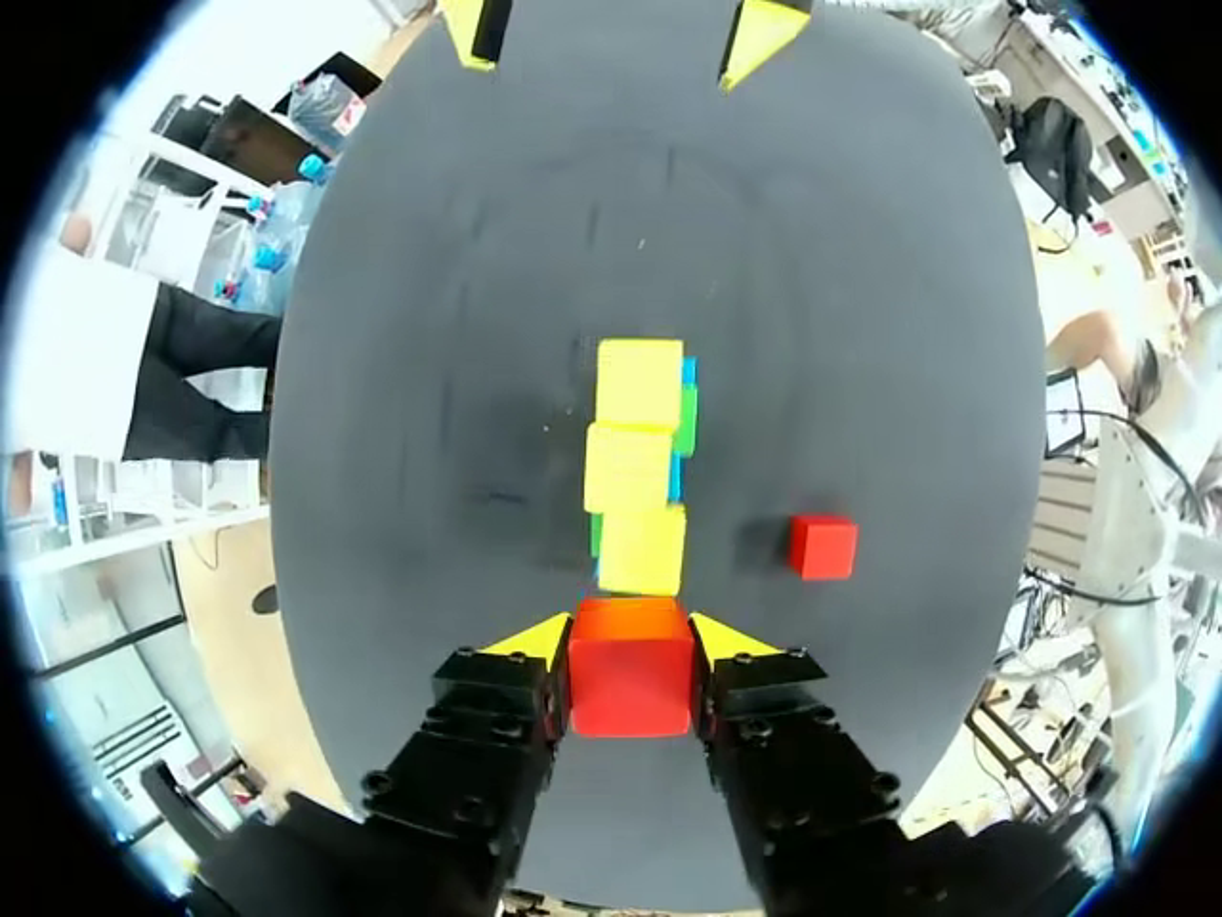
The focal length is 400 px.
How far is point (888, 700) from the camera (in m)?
0.225
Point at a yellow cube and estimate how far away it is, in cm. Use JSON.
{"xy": [638, 392], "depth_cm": 14.4}
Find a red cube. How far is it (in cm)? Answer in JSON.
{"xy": [821, 543], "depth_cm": 19.6}
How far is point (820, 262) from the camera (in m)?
0.213
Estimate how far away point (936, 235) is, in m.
0.199
